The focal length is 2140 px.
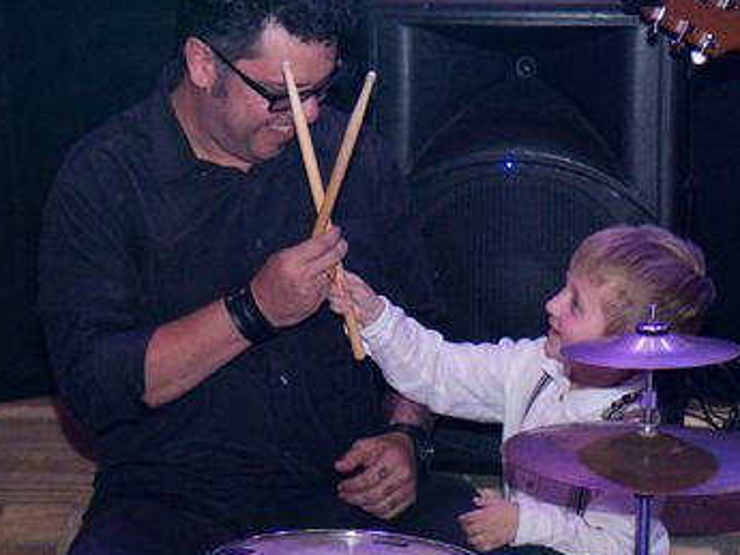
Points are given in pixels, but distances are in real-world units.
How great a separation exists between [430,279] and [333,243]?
1.62 ft

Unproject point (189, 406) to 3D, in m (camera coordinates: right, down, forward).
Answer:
(-0.27, 0.19, 3.19)

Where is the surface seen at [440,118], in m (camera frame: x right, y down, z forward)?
(0.11, -0.26, 3.45)

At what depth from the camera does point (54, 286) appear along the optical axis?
3136 millimetres

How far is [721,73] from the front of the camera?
12.8ft

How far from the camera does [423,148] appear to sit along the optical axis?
135 inches

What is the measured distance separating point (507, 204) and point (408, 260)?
0.19 m

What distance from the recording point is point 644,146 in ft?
11.1

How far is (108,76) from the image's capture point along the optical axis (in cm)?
402

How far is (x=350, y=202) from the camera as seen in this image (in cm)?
329

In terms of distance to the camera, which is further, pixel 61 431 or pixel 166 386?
pixel 61 431

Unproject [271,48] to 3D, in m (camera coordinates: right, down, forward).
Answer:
(-0.14, -0.33, 3.12)

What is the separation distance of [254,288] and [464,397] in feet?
1.49

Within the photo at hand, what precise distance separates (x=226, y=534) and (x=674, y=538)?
821 mm

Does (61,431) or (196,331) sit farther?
(61,431)

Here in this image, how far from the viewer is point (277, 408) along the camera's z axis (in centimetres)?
321

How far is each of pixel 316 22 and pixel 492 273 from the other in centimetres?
53

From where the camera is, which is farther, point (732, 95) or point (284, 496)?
point (732, 95)

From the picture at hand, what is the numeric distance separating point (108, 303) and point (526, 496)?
2.20ft

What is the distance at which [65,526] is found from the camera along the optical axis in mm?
3657

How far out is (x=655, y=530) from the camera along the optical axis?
121 inches
